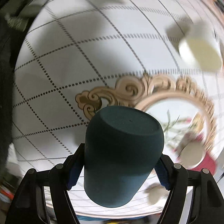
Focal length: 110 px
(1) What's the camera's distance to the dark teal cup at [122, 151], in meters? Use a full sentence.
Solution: Along the camera's viewing axis, the dark teal cup at [122, 151] is 0.07 m out.
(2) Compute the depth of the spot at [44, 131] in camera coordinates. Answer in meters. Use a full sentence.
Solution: The spot at [44, 131] has a depth from the camera of 0.14 m.
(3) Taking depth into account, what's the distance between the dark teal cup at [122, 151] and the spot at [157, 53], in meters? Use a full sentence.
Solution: The dark teal cup at [122, 151] and the spot at [157, 53] are 0.13 m apart.
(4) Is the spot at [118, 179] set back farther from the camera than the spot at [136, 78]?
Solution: No
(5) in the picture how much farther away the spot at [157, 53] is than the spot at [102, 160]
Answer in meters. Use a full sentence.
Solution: Taking the spot at [102, 160] as the reference, the spot at [157, 53] is farther away by 0.05 m.
